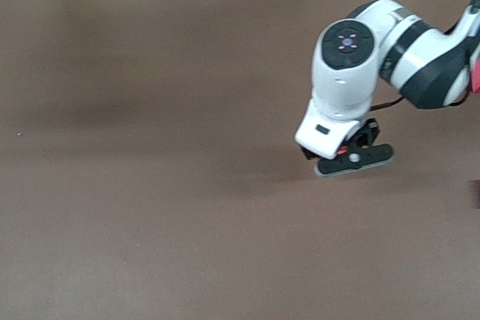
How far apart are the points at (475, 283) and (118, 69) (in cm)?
91.2
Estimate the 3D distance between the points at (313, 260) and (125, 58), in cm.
64.6
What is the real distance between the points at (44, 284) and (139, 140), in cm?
35.2
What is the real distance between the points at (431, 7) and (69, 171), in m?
0.938
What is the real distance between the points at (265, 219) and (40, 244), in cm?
47.4
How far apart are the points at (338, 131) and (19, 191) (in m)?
0.748
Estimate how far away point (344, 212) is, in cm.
105.9
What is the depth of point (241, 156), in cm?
110.5
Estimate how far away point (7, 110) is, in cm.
115.6
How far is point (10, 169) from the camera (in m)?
1.106
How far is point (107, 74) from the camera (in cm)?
118.5
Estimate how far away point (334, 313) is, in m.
0.987
